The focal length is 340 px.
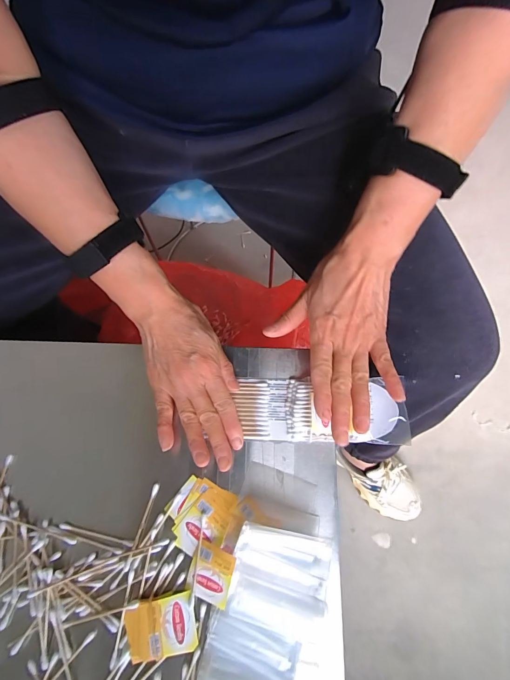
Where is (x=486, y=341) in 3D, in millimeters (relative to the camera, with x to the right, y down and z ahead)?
(228, 2, 332)

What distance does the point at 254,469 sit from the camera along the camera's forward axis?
32.9 centimetres

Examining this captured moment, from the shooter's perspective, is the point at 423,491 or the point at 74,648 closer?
the point at 74,648

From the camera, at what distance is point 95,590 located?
0.292 m

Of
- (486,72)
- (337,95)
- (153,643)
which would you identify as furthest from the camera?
(337,95)

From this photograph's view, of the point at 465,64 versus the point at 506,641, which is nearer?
the point at 465,64

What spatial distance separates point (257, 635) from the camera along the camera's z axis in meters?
0.275

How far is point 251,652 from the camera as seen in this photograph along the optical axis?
0.886 ft

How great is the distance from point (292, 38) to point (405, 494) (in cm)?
74.3

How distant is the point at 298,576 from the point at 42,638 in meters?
0.218

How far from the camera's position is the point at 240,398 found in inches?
13.46

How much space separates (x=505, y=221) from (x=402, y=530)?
93.1 cm

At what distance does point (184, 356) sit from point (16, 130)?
20.7cm

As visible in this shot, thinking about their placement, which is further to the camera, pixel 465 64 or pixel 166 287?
pixel 166 287

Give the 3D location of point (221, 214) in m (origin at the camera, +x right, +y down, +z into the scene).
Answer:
(-0.046, -0.173, 0.464)

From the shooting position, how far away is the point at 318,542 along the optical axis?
29.1 centimetres

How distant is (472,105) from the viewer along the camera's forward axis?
23.0 cm

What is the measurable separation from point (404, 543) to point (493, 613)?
20.3cm

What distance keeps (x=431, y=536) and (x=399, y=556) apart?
0.259ft

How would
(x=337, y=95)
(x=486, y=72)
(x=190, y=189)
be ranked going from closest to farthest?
(x=486, y=72), (x=337, y=95), (x=190, y=189)

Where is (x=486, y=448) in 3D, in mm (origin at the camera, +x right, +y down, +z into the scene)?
(528, 246, 767)

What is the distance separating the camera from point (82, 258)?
0.927 feet

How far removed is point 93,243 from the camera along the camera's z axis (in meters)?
0.273
